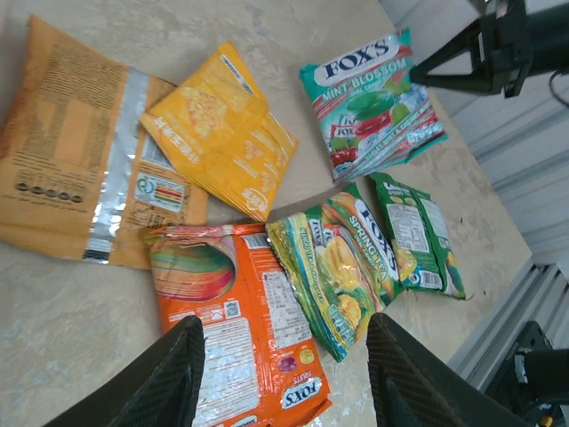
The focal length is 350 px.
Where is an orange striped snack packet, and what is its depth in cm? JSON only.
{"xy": [214, 128], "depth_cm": 30.6}
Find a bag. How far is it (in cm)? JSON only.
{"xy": [85, 178], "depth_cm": 23.4}
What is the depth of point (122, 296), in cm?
24.4
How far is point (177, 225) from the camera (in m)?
0.273
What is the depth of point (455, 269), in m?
0.424
